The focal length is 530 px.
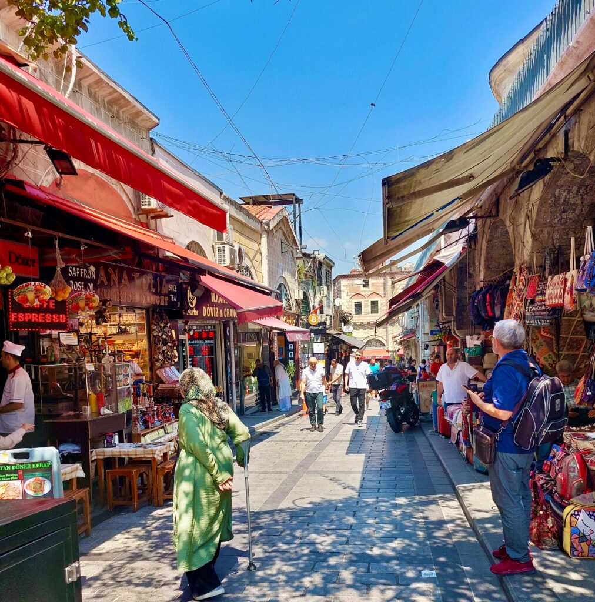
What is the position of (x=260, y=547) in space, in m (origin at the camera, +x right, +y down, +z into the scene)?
(-0.34, 2.25, 4.80)

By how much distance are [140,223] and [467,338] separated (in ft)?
22.5

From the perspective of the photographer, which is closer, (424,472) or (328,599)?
(328,599)

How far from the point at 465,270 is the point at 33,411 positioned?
33.6 ft

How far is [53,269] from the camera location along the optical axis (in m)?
6.38

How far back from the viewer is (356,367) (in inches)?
512

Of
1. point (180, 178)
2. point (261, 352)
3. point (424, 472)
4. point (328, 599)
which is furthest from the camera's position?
point (261, 352)

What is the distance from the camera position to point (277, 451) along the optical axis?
9.69 meters

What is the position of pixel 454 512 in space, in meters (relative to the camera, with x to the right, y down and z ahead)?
(1.65, 2.23, 5.53)

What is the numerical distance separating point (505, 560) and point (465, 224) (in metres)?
6.89

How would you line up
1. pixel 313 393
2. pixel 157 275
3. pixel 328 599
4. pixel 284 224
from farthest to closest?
pixel 284 224 > pixel 313 393 > pixel 157 275 > pixel 328 599

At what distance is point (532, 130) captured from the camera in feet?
16.3

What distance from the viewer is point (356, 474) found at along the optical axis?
24.5 ft

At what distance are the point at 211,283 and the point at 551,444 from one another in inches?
289

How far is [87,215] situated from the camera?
5633mm

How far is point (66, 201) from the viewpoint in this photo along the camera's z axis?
579 cm

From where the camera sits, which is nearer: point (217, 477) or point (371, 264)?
point (217, 477)

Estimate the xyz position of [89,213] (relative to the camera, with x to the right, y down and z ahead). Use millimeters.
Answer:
(-2347, -986, 5930)

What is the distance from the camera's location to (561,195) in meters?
6.11

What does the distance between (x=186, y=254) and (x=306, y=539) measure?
4.84 meters

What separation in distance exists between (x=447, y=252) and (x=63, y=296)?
958 cm

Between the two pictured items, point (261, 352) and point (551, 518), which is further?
point (261, 352)

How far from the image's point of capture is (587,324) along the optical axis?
22.0ft
